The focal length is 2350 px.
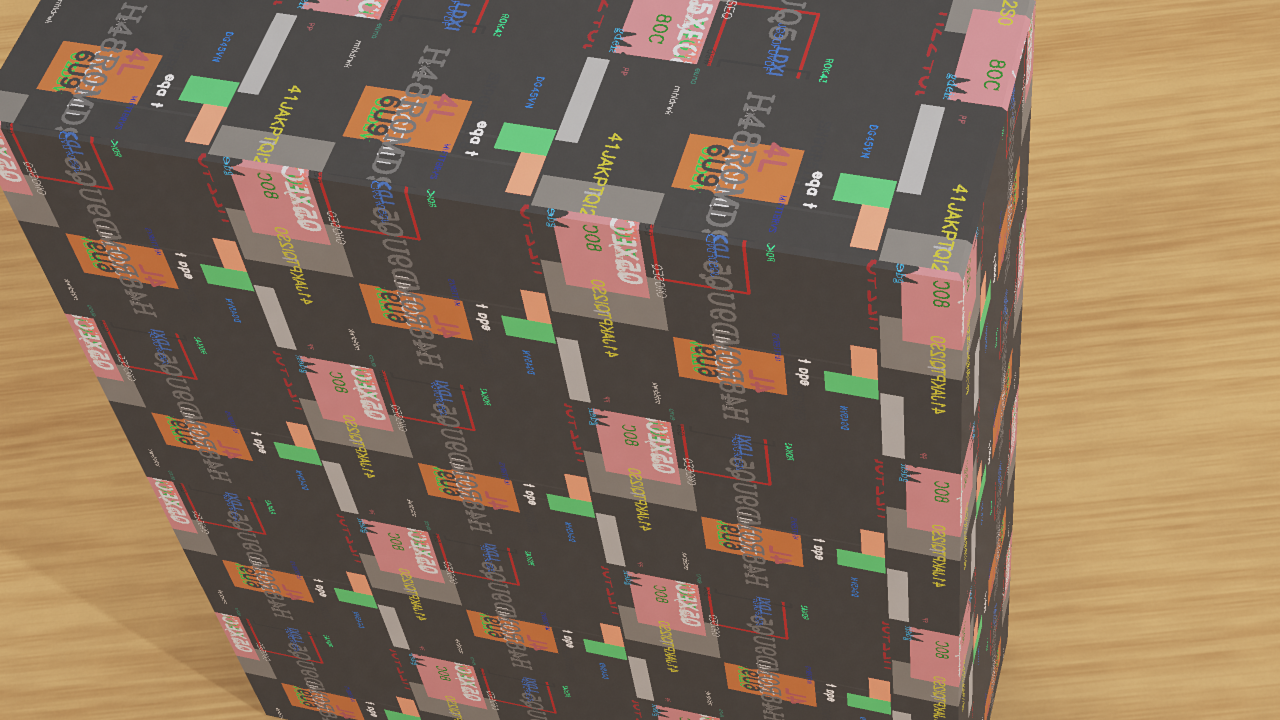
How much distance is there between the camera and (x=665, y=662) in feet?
1.49

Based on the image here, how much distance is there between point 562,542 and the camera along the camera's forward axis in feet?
1.40

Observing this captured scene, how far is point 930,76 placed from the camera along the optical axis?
35.3 cm

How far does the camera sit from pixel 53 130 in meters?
0.36

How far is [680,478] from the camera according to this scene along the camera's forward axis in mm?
396

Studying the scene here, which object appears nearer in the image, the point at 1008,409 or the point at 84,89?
the point at 84,89

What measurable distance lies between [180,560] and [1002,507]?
0.21 m

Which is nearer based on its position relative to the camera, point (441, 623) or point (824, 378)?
point (824, 378)

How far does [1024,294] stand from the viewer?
1.897ft

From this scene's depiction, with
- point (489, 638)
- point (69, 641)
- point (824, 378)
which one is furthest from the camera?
point (69, 641)

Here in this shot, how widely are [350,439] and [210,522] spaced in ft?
0.18

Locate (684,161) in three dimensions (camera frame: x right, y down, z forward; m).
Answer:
(0.007, -0.029, 0.348)

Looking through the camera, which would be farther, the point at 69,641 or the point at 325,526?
the point at 69,641

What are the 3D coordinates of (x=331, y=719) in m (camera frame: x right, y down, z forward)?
(-0.068, 0.080, 0.522)

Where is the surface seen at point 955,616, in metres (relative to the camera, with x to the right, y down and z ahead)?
(0.055, 0.044, 0.407)

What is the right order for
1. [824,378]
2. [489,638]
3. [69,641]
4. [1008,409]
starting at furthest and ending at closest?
[69,641], [489,638], [1008,409], [824,378]

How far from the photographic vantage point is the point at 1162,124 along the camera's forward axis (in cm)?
60.5

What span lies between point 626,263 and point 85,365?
28.3 cm

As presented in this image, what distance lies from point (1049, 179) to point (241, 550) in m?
0.24

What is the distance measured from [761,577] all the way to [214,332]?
10.4 centimetres

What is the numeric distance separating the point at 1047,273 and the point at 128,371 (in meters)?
0.25

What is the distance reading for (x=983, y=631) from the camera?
458 mm

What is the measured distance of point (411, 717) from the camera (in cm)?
50.9
